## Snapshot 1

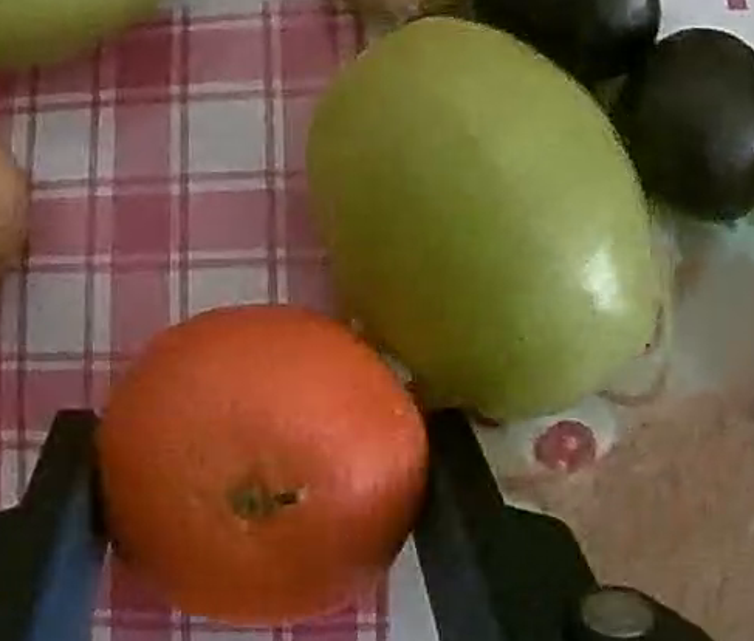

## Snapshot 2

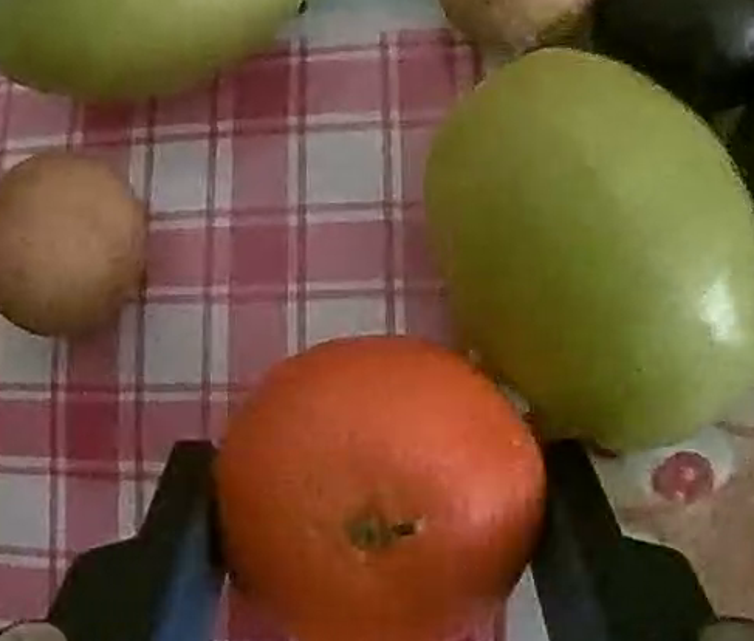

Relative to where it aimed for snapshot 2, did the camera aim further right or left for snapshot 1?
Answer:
Right.
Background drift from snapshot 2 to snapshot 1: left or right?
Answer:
Left.
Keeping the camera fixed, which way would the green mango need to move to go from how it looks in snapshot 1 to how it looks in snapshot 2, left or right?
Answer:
Right.
